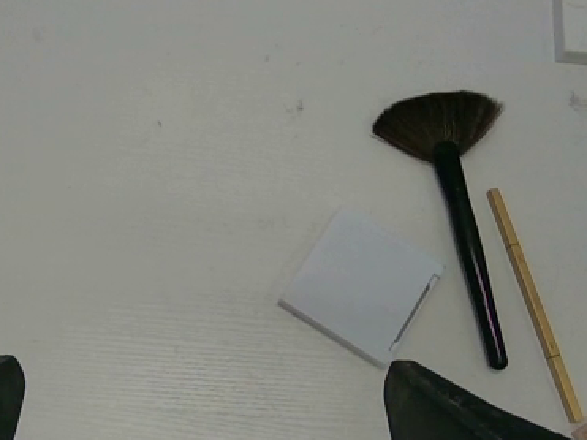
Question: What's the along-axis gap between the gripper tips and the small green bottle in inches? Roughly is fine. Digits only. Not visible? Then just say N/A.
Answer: N/A

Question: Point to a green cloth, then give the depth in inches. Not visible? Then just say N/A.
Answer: N/A

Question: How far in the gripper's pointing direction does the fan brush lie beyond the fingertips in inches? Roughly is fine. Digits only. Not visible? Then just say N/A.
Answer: 8

